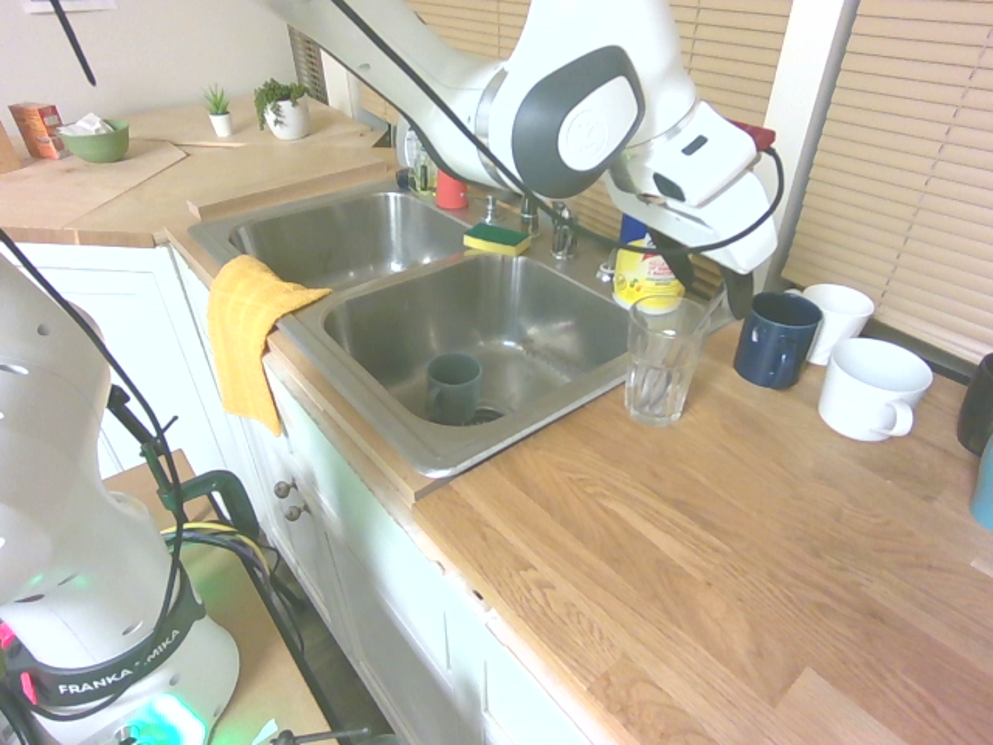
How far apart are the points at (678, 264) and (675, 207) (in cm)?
12.4
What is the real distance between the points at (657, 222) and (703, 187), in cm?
12.9
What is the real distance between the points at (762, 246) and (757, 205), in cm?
3.4
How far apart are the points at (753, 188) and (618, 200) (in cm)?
18.4
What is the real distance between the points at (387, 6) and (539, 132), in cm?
14.4
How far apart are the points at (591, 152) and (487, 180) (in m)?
0.091
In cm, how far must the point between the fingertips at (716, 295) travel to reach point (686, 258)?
5.0
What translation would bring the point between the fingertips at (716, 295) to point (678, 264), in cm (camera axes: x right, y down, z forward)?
-3.4, -3.4, 1.3
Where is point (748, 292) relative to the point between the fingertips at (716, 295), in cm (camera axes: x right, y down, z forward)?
0.9, 0.5, -6.0
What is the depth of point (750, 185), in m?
0.454
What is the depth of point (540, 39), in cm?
39.8
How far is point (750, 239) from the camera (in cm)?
47.0
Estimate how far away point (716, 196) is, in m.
0.457
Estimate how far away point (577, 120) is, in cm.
39.6
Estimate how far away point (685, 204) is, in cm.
47.5
